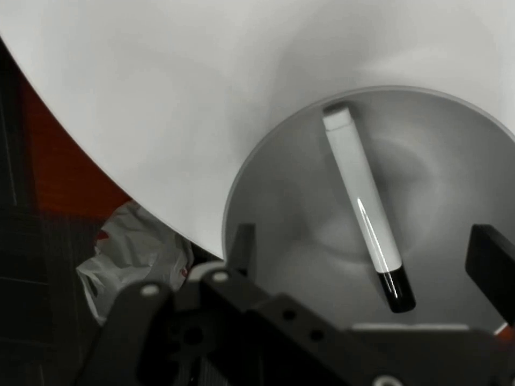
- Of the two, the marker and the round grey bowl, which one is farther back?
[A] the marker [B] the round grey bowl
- B
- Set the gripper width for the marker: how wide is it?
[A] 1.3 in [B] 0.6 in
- B
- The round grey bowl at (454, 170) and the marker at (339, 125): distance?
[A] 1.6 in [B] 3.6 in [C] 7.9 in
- B
